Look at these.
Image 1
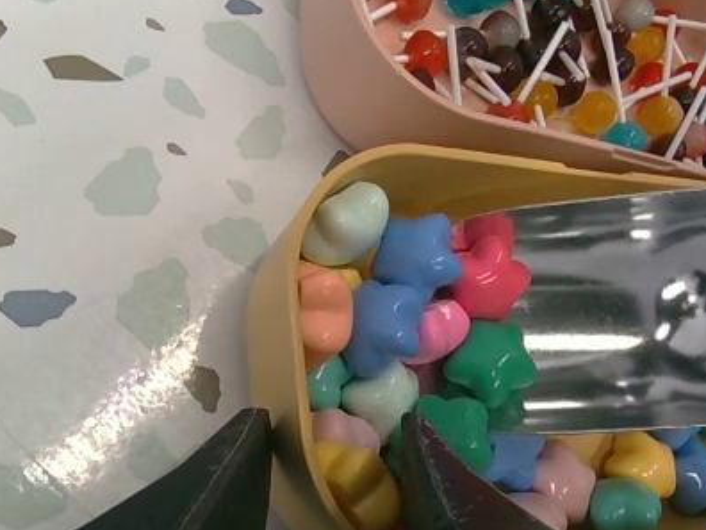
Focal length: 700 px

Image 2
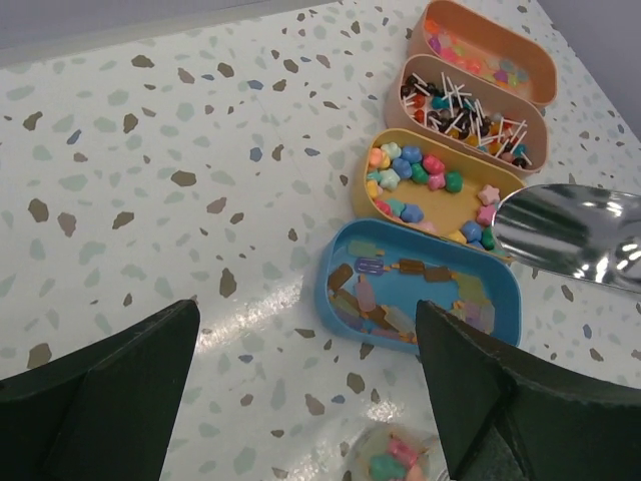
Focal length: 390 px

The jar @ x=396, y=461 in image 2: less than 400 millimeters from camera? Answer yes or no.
Yes.
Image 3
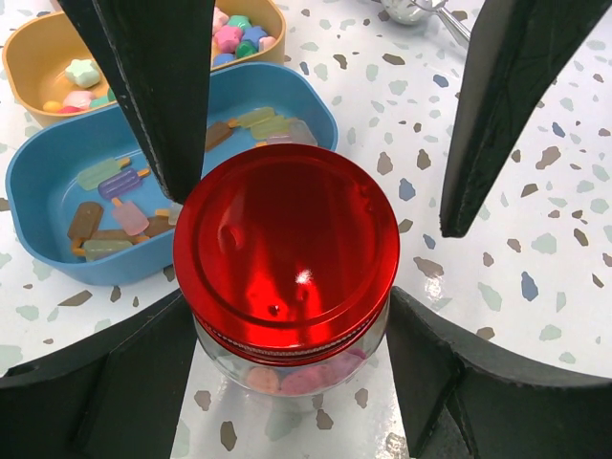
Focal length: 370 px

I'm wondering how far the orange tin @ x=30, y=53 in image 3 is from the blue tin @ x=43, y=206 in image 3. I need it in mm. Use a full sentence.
The segment joining the blue tin @ x=43, y=206 in image 3 and the orange tin @ x=30, y=53 in image 3 has a length of 123 millimeters.
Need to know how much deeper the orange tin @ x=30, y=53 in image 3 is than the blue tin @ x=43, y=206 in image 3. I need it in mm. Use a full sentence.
Relative to the blue tin @ x=43, y=206 in image 3, the orange tin @ x=30, y=53 in image 3 is further back by 37 millimeters.
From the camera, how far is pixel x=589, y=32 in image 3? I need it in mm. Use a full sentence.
The estimated depth of pixel x=589, y=32 in image 3 from the camera is 62 millimeters.
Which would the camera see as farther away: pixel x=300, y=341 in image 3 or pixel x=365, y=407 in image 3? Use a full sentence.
Checking pixel x=300, y=341 in image 3 against pixel x=365, y=407 in image 3, the farther from the camera turns out to be pixel x=365, y=407 in image 3.
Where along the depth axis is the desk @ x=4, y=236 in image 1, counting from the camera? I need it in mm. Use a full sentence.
The estimated depth of the desk @ x=4, y=236 in image 1 from the camera is 165 millimeters.
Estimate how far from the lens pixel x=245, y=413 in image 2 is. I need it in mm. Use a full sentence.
Seen from the camera, pixel x=245, y=413 in image 2 lies at a depth of 303 millimeters.
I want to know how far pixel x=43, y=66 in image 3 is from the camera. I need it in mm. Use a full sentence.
The z-distance from the camera to pixel x=43, y=66 in image 3 is 274 millimeters.
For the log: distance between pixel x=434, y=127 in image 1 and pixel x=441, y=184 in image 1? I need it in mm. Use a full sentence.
The real-world distance between pixel x=434, y=127 in image 1 and pixel x=441, y=184 in image 1 is approximately 15 millimeters.
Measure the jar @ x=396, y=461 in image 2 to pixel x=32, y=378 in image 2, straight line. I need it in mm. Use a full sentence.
The vector from the jar @ x=396, y=461 in image 2 to pixel x=32, y=378 in image 2 has a length of 282 millimeters.
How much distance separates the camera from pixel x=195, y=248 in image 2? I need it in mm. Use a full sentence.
The distance from the camera to pixel x=195, y=248 in image 2 is 331 millimeters.
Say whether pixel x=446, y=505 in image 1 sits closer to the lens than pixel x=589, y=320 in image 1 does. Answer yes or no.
Yes.
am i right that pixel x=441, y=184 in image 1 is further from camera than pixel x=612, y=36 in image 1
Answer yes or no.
No.
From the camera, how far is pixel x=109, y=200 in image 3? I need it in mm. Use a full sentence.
Along the camera's viewing axis, pixel x=109, y=200 in image 3 is 244 millimeters out.
